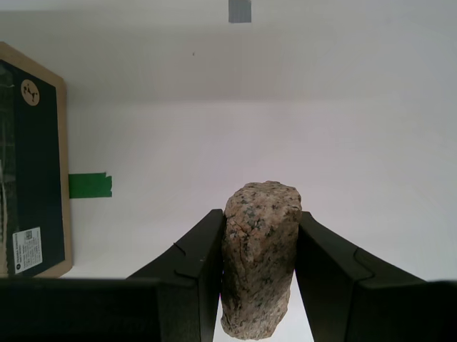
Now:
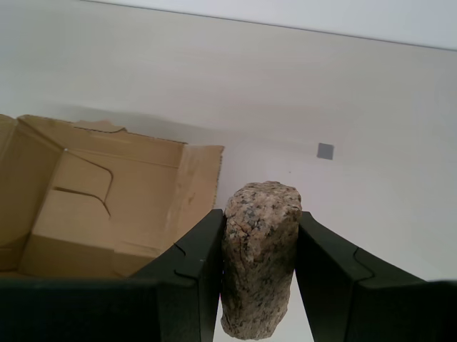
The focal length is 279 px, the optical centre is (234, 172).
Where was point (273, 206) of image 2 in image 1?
moved
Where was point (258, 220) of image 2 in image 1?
moved
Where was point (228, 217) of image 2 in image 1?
on the gripper
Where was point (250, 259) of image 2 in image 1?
moved
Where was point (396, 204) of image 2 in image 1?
[346, 69]
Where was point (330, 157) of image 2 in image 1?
[248, 19]
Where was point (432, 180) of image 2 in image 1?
[392, 24]
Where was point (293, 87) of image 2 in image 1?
out of view
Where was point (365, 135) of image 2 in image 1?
out of view
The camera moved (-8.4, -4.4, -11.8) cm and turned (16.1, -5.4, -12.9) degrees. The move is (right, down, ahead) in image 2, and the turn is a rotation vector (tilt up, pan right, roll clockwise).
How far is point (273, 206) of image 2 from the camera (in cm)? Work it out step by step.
Same point in image 1: it moved, so can't triangulate
Estimated depth ≈ 8.7 cm
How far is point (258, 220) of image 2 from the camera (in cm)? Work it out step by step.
Same point in image 1: it moved, so can't triangulate
Estimated depth ≈ 8.4 cm
